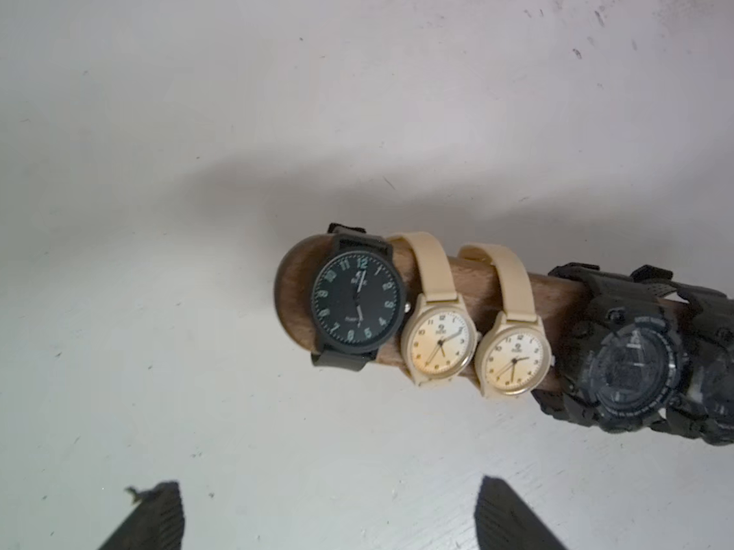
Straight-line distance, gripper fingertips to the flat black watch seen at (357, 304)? approximately 89 millimetres
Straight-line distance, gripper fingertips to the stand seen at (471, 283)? approximately 120 millimetres
